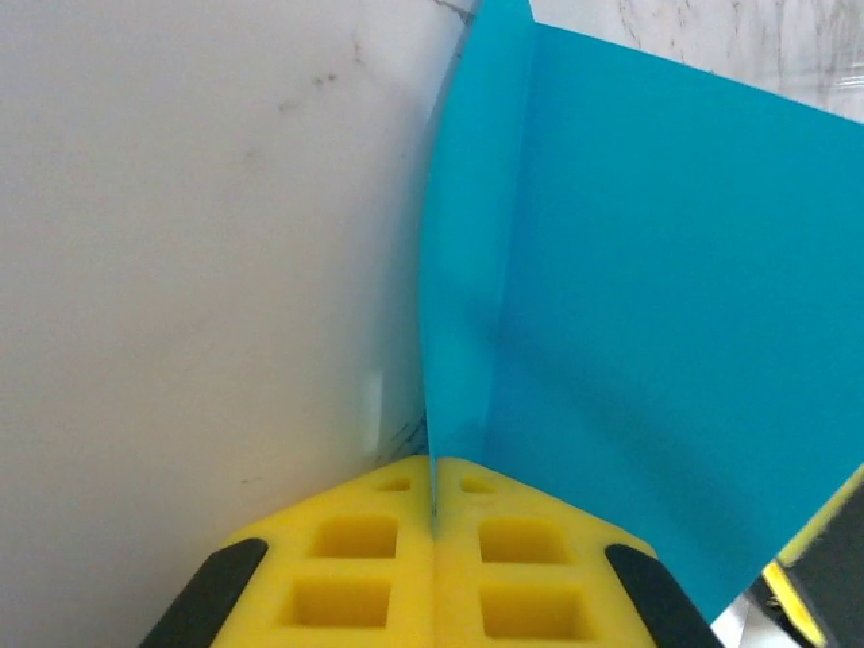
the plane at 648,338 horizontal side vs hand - Right
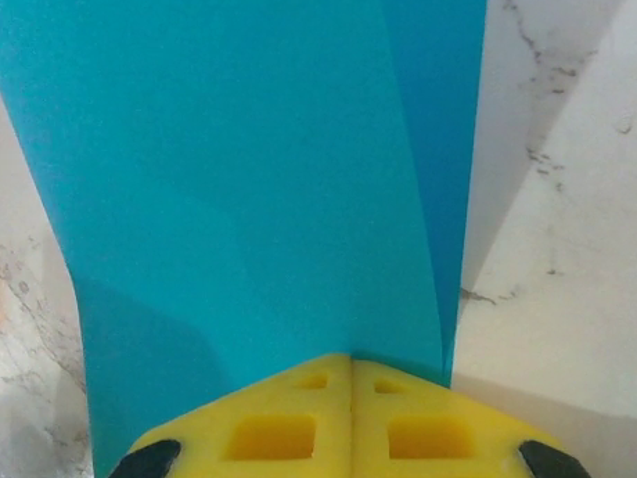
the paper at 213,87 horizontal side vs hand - Left
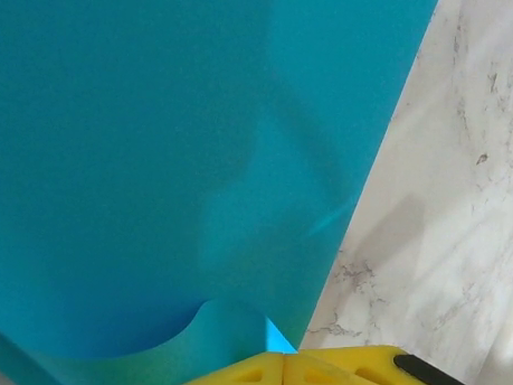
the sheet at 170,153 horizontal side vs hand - Left
